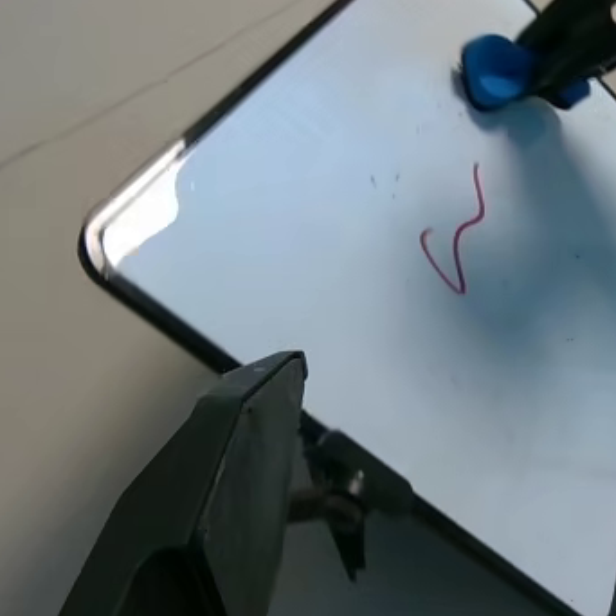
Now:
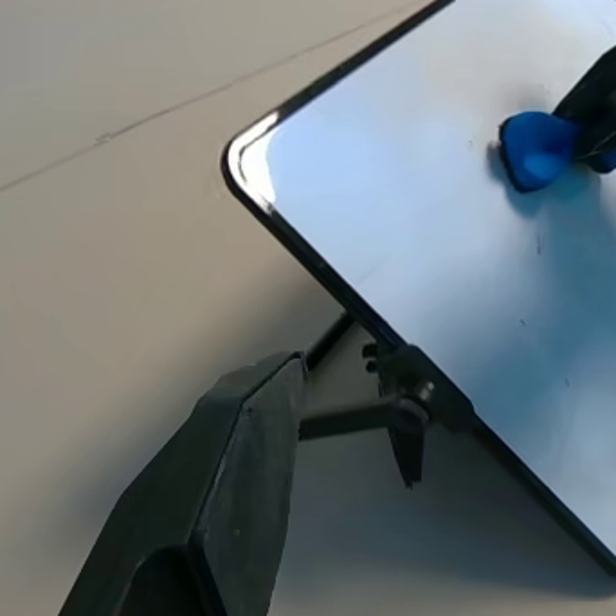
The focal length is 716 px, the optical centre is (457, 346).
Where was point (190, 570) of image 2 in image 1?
on the gripper
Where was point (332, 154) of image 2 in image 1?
[218, 224]
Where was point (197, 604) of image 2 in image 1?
on the gripper
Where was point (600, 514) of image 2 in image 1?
[561, 573]
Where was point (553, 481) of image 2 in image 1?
[507, 550]
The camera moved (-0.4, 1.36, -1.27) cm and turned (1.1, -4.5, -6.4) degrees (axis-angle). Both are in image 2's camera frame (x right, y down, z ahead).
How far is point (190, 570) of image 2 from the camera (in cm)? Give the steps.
Match in image 1: it moves with the camera, so can't triangulate
Estimated depth ≈ 6.7 cm
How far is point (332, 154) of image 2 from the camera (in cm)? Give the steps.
Match in image 1: (218, 224)
Lens distortion: small
Corrected for the turn = (218, 224) rotated by (-1.1, 4.5, 6.4) degrees = (293, 218)
Parallax in y = 218 - 154 = 64 px
Pixels from centre = 218 - 346 = -128 px
Depth = (focal length × move down - pixels from centre × move ahead) / parallax = (716 × 1.36 - (-128) × (-1.27)) / 64 = (973.76 - 162.56) / 64 = 811.2 / 64 = 12.7 cm
